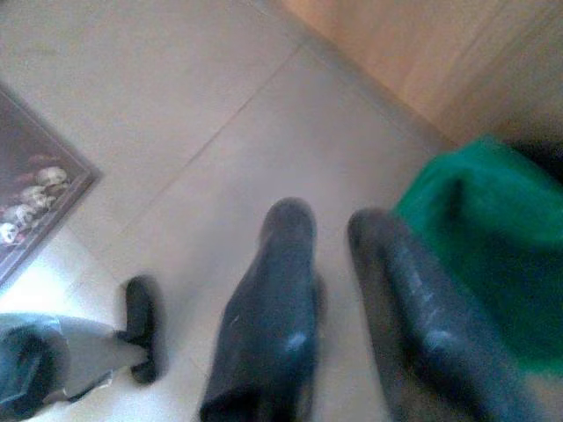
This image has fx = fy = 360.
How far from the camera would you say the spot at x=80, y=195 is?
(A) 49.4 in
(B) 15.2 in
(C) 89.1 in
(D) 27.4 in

D

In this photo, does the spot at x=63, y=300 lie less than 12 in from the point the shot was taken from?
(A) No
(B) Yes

A

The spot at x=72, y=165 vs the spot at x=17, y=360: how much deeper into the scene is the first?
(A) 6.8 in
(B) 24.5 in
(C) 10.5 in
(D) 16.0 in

D

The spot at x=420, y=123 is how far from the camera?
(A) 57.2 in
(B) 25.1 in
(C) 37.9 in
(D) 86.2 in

B

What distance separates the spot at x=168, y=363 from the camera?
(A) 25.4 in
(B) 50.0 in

A

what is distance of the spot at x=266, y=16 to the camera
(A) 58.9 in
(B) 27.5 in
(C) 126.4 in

B

